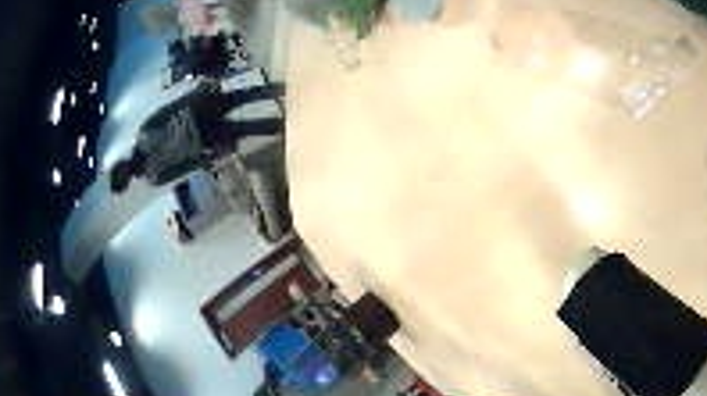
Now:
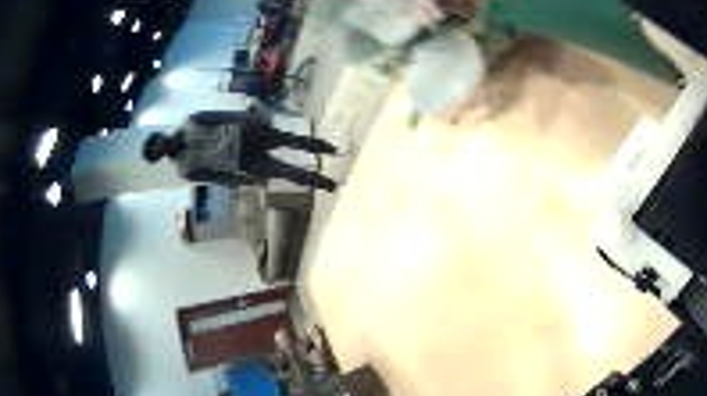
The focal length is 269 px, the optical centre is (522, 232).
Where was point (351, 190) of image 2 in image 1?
[293, 113]
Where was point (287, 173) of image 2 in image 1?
[252, 129]
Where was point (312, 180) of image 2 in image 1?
[278, 126]
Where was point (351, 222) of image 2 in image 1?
[304, 148]
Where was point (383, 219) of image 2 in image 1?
[328, 130]
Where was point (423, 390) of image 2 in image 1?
[424, 306]
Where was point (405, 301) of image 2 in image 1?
[376, 215]
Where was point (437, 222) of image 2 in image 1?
[377, 110]
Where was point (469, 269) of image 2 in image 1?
[426, 155]
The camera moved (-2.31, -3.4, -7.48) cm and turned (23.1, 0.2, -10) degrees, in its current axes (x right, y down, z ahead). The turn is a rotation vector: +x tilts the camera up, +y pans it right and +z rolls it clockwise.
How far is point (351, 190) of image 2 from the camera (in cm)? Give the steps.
Match in image 1: (293, 113)
Lens distortion: too large to triangulate
Depth ≈ 50.2 cm
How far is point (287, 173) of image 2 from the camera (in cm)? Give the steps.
Match in image 1: (252, 129)
Lens distortion: too large to triangulate
Depth ≈ 155.2 cm
